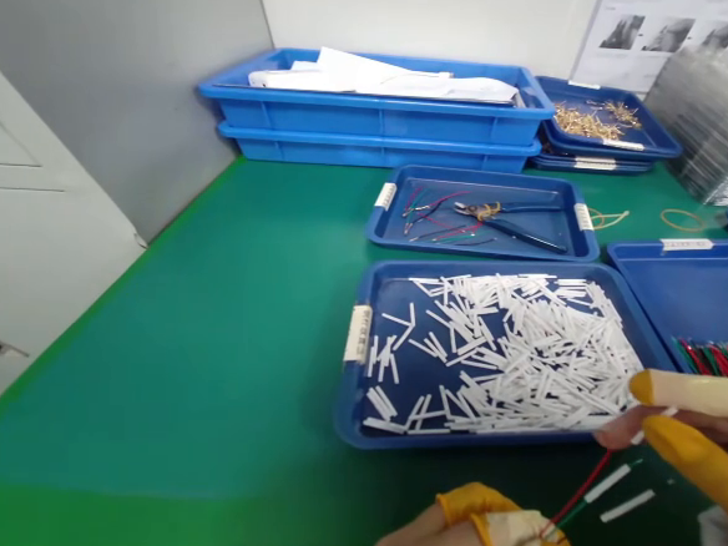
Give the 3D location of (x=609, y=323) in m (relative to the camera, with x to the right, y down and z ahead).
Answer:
(0.192, 0.055, 0.296)

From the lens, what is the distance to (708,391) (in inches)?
5.47

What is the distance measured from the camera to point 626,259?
0.330 m

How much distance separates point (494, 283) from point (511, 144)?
21.7 cm

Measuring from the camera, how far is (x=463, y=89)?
0.463m

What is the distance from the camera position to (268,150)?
0.469m

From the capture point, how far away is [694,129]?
1.281ft

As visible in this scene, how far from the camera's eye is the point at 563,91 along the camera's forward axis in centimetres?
46.9

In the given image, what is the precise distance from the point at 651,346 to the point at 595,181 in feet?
1.027

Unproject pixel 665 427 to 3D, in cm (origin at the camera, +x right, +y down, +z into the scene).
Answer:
(11.1, 7.6, 14.5)

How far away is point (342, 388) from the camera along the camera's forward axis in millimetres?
270

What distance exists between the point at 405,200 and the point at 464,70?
12.69 inches

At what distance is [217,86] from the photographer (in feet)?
1.291

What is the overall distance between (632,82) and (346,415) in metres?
0.665

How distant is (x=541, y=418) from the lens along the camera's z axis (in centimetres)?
25.9

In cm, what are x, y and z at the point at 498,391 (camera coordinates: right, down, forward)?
(9.0, 10.2, 27.4)
